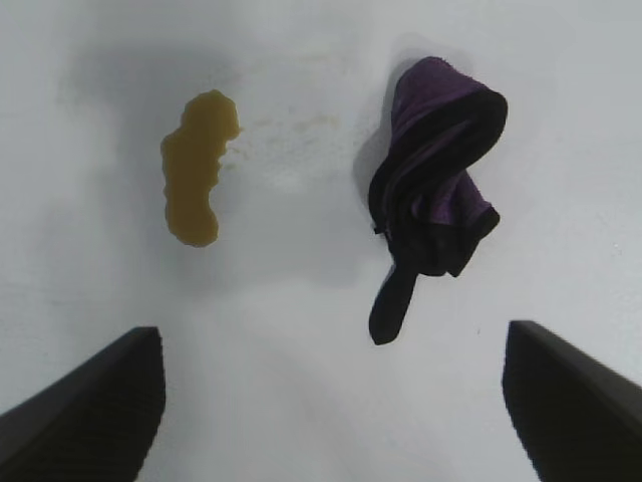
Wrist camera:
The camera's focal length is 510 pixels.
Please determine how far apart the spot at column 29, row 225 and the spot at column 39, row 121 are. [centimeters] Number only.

6.4

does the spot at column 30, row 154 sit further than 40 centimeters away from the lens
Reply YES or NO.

NO.

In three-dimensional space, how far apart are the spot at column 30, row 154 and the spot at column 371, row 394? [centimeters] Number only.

24.7

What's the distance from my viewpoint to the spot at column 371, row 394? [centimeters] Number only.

27.6

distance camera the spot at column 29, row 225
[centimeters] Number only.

31.8

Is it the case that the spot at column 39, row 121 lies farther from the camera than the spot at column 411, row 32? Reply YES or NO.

YES.

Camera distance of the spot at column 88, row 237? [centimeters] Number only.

31.0

